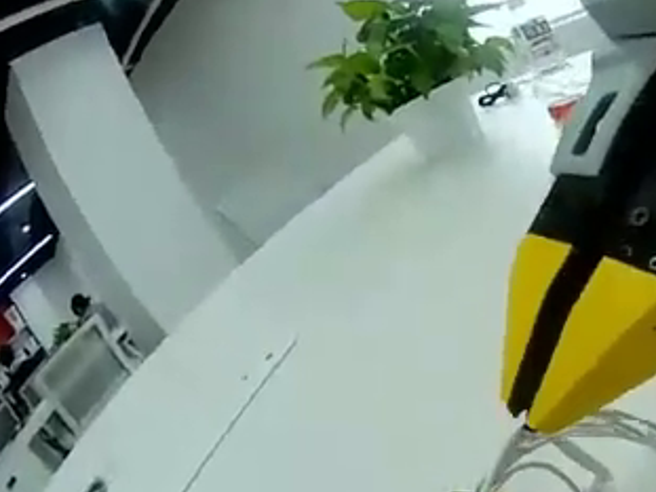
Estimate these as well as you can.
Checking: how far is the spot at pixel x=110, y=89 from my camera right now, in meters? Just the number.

2.54

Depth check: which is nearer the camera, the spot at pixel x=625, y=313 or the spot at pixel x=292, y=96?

spot at pixel x=625, y=313

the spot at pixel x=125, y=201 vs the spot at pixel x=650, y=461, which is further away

spot at pixel x=125, y=201

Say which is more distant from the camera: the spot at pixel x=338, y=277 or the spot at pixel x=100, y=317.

spot at pixel x=100, y=317

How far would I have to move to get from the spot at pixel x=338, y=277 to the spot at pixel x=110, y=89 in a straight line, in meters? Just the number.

2.70

